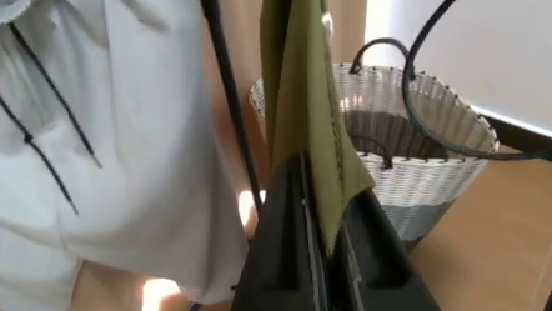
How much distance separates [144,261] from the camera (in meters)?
0.592

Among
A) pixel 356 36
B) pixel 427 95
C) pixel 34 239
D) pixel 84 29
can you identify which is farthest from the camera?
pixel 356 36

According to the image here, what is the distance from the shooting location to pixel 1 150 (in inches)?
19.08

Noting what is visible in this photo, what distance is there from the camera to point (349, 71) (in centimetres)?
97.8

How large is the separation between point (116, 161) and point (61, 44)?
13.7 centimetres

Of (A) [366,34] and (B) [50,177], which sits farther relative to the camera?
(A) [366,34]

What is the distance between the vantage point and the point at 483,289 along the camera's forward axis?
1.011 meters

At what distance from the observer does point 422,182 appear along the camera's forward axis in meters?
0.757

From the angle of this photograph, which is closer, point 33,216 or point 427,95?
point 33,216

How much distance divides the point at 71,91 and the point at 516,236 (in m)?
1.150

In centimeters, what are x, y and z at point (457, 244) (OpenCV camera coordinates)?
(50.3, 24.6, 110.5)

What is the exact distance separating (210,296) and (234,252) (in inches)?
4.70

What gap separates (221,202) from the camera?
610mm

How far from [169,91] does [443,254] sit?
0.946m

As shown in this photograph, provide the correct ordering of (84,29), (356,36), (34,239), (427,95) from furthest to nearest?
1. (356,36)
2. (427,95)
3. (34,239)
4. (84,29)

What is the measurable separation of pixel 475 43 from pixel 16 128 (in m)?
1.194

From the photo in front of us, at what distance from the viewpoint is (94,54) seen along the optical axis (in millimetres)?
404

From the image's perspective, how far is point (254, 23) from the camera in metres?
0.934

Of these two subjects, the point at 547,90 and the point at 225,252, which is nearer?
the point at 225,252

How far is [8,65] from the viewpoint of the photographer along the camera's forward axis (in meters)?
0.399

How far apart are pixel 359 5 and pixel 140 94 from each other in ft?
3.537

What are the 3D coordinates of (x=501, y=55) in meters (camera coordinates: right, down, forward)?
(0.654, -0.289, 1.188)

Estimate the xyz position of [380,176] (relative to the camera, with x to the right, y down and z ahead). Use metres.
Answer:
(0.195, 0.040, 0.761)
